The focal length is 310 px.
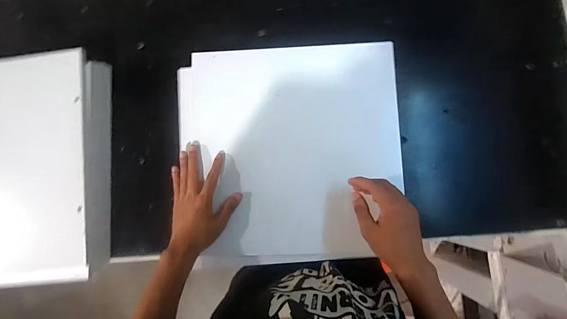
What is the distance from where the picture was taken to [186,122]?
0.58 m

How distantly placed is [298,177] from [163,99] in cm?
31.6

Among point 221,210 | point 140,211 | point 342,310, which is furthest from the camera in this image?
point 140,211

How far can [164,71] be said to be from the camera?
2.028 feet

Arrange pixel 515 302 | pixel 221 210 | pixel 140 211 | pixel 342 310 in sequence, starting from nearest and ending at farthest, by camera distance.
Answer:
pixel 342 310, pixel 221 210, pixel 140 211, pixel 515 302

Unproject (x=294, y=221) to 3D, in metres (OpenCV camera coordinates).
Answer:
(0.019, 0.110, 0.547)

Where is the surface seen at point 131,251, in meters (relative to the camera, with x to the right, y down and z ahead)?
(-0.285, 0.172, 0.572)

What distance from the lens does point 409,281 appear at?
0.41m

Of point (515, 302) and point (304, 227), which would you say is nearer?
point (304, 227)

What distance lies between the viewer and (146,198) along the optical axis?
0.59 meters

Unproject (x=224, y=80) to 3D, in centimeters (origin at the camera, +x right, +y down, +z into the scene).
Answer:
(-11.1, -15.0, 57.8)

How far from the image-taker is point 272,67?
57.0cm

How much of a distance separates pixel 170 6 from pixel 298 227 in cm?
50.2

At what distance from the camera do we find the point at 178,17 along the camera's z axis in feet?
2.02

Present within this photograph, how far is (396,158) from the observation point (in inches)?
21.14

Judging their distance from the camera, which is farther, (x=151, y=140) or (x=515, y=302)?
(x=515, y=302)

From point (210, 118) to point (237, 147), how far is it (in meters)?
0.08

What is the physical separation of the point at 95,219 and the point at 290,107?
1.301 feet

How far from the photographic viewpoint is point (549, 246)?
2.015ft

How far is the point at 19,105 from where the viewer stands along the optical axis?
2.494 ft

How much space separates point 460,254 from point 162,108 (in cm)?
113.1

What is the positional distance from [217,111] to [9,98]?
565mm
